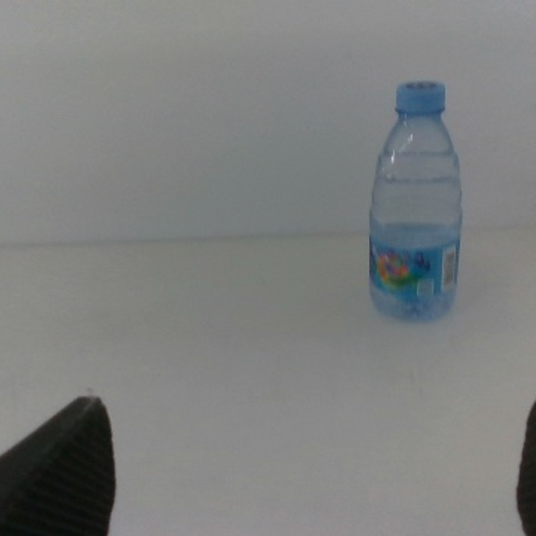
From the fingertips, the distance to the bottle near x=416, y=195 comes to 36.5 cm.
